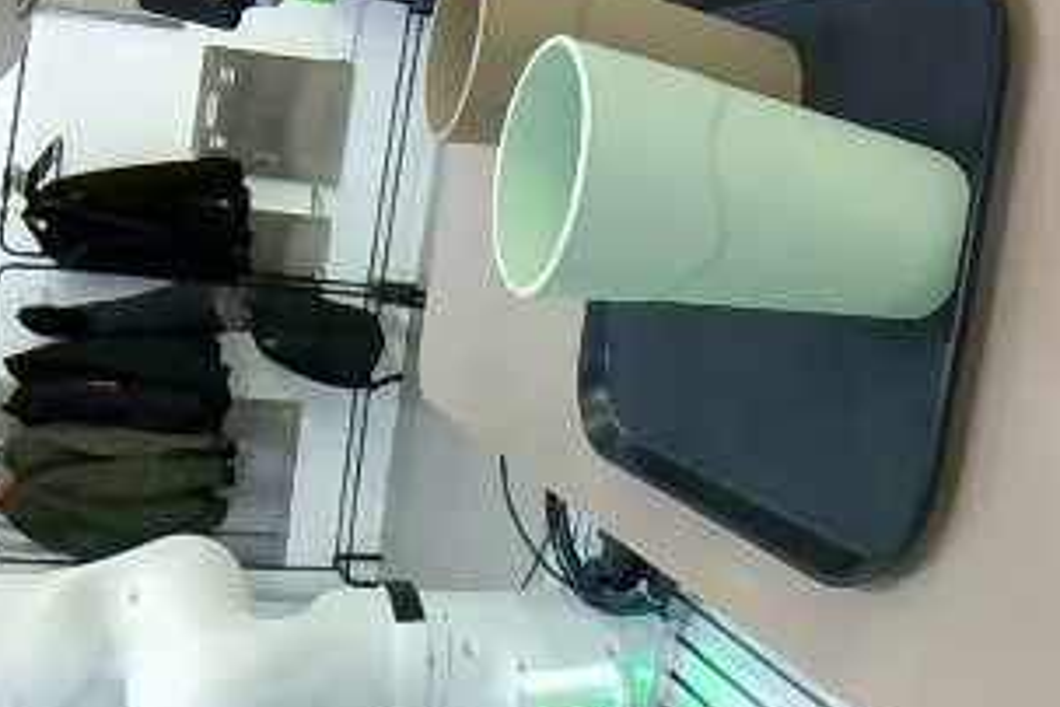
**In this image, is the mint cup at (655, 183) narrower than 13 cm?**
yes

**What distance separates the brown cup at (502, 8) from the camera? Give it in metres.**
roughly 0.490 m

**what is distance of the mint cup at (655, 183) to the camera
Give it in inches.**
roughly 15.1 in

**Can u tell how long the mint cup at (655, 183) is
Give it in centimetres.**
roughly 17.1 cm

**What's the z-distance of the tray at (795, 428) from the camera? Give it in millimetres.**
roughly 555 mm

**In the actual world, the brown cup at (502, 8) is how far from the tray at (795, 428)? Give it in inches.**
roughly 8.7 in

